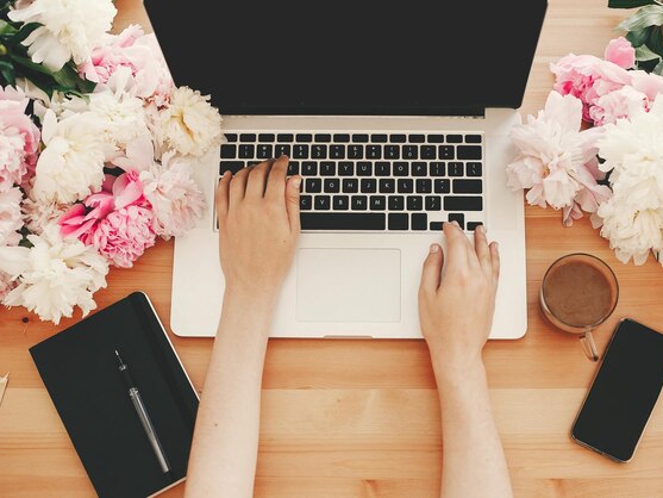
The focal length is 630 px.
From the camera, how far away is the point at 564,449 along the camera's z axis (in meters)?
0.79

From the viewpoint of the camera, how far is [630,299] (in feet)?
2.69

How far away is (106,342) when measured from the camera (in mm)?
832

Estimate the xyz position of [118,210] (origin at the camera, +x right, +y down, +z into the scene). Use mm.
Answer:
(-264, -48, 783)

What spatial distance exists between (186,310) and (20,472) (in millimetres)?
288

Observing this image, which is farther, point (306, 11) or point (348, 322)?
point (348, 322)

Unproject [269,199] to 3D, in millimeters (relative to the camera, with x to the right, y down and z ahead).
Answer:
(-83, -66, 846)

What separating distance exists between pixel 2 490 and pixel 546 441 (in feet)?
2.27

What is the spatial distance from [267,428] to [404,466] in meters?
0.18

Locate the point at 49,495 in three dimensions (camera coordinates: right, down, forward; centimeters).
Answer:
(-36, 31, 80)

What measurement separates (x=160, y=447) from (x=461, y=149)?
0.55 m

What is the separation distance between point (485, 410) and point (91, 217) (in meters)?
0.54

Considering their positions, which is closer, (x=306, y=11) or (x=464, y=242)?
(x=306, y=11)

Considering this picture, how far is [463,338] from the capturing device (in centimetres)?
79

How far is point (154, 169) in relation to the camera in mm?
795

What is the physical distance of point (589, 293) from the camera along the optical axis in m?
0.79

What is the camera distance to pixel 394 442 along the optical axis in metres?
0.80

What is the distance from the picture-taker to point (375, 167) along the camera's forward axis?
0.83 meters

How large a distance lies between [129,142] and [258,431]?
398 mm

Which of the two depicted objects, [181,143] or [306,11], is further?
[181,143]

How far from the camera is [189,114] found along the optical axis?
80 cm
